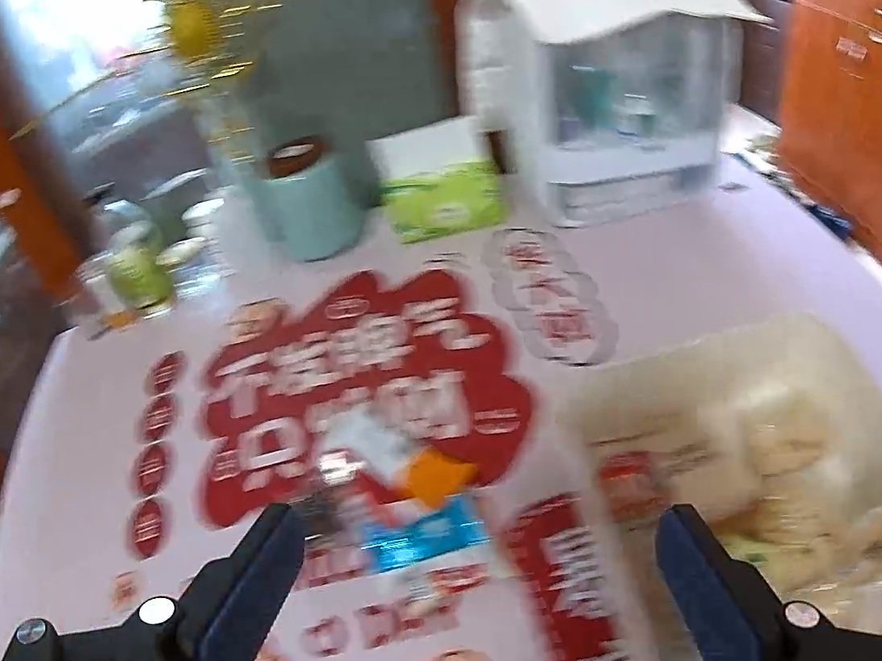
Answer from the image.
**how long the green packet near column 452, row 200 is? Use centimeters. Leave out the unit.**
13.4

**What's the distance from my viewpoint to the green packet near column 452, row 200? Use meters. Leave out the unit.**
0.545

